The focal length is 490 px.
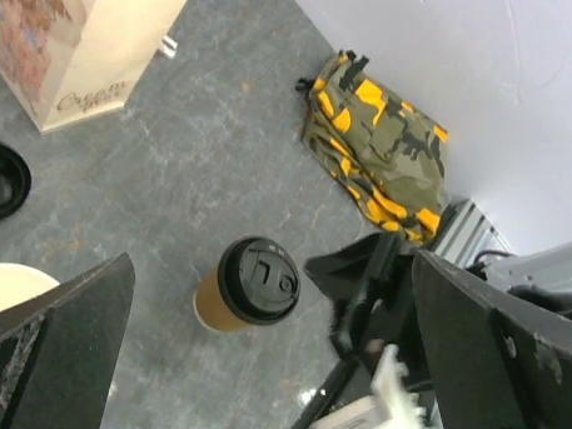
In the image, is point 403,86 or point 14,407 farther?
point 403,86

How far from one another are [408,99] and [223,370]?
63.6 centimetres

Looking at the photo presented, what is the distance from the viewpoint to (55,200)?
497 millimetres

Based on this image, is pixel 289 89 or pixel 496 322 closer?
pixel 496 322

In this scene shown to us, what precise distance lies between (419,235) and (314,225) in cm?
19.6

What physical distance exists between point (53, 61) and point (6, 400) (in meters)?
0.436

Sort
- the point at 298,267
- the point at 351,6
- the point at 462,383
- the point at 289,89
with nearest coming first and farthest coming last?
the point at 462,383, the point at 298,267, the point at 289,89, the point at 351,6

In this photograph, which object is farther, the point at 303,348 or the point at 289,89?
the point at 289,89

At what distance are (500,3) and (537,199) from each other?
35.5 cm

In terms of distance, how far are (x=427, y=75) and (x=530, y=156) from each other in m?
0.231

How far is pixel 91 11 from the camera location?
387 millimetres

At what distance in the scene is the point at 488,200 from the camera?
3.127 feet

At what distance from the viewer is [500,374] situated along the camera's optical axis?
9.3 centimetres

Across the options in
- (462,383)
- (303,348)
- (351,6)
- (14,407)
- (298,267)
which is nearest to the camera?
(14,407)

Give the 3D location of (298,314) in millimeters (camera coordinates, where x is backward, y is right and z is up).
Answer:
(-615, 15, -124)

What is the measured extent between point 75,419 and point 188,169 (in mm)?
517

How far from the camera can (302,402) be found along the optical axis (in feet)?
1.857

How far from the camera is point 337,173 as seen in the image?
2.503 feet

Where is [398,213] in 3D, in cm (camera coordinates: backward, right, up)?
(-77.7, 17.7, 0.2)

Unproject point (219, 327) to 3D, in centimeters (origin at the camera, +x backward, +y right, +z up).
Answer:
(-51.7, -7.0, -11.8)

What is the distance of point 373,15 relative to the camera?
2.915ft

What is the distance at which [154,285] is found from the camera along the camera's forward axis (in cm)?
52.1

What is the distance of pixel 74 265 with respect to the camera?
1.579ft
